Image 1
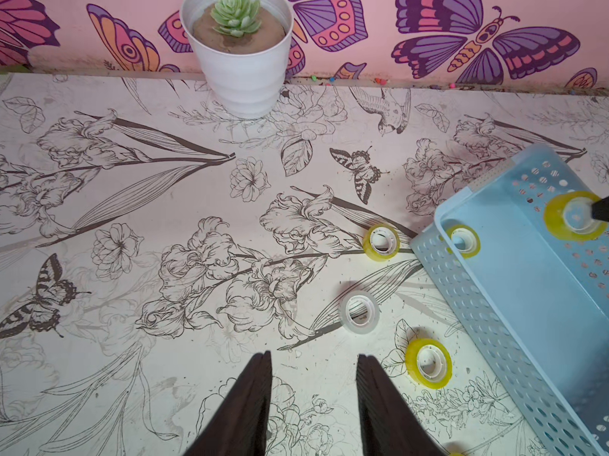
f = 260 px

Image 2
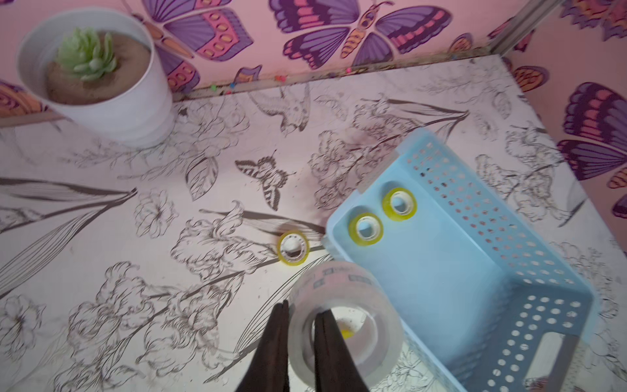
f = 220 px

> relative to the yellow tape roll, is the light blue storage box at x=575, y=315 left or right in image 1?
right
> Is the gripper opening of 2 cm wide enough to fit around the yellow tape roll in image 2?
no
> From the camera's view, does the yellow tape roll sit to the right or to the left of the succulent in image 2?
right
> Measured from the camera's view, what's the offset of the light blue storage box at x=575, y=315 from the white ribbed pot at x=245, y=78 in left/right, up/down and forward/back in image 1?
43.3 cm to the right, 27.8 cm down, 4.0 cm forward
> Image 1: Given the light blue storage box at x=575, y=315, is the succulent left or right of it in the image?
left
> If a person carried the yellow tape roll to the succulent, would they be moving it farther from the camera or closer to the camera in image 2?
closer
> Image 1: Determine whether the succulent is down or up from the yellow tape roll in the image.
up
